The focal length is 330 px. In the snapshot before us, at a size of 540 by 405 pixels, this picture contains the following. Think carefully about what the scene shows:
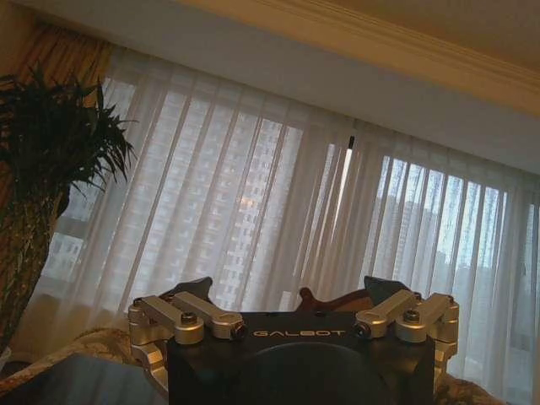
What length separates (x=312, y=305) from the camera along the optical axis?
6.141ft

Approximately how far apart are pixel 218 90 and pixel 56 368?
239.7 cm

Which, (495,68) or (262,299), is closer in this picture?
(495,68)

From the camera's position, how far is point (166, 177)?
8.029 feet

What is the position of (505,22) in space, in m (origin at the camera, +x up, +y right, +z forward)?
(0.897, 1.142, 1.612)

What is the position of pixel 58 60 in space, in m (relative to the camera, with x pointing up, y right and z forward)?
(1.019, -1.493, 2.301)

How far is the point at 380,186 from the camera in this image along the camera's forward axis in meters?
2.696

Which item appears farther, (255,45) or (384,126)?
(384,126)

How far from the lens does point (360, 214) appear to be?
103.71 inches

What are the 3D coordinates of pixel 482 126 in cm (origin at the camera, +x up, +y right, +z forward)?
(51.2, 136.2, 213.6)

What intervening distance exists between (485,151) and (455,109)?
67.1 centimetres

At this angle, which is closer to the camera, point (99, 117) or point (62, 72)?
point (99, 117)

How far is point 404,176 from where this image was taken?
2.736 meters

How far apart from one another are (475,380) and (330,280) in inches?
52.47

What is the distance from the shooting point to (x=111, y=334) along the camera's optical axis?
1.354 m

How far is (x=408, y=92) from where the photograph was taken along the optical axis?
1.982m

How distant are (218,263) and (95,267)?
85.1 centimetres

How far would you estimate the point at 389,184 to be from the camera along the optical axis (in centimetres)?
270.9

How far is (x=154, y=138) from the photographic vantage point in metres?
2.482

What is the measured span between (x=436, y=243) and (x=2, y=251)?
111.27 inches

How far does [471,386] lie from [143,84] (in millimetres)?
2783
